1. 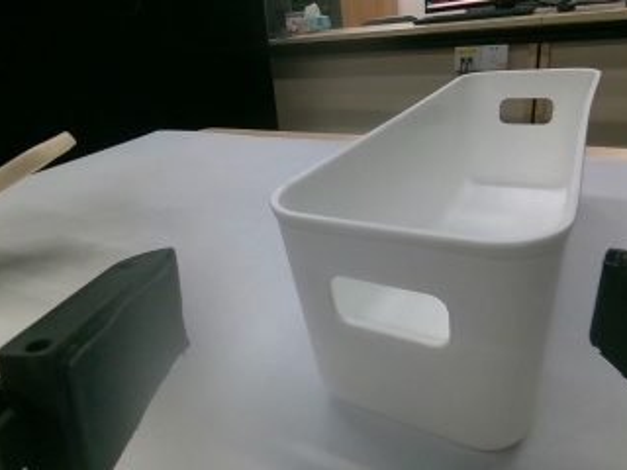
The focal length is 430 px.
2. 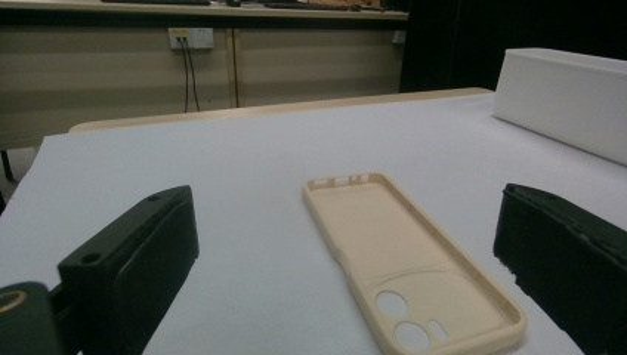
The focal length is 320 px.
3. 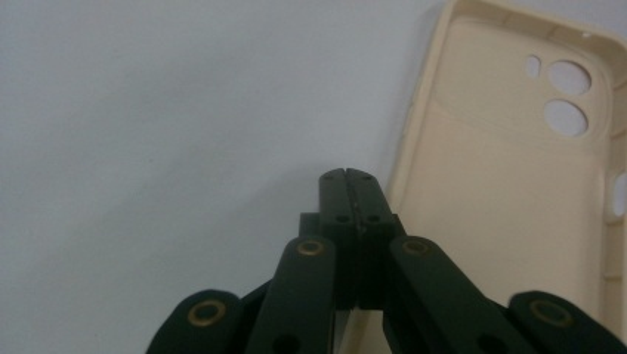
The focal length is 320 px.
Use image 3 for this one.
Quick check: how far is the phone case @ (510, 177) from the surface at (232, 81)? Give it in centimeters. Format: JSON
{"result_cm": 11.1}

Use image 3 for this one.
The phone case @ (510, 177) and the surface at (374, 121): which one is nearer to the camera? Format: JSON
{"result": "phone case @ (510, 177)"}

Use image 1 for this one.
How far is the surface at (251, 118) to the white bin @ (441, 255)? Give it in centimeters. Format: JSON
{"result_cm": 154.0}

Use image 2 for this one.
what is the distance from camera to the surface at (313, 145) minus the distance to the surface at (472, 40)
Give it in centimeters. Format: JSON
{"result_cm": -93.9}

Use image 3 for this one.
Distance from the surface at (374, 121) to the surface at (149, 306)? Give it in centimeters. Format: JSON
{"result_cm": 10.5}

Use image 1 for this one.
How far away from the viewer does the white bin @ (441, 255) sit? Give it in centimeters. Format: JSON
{"result_cm": 11.4}

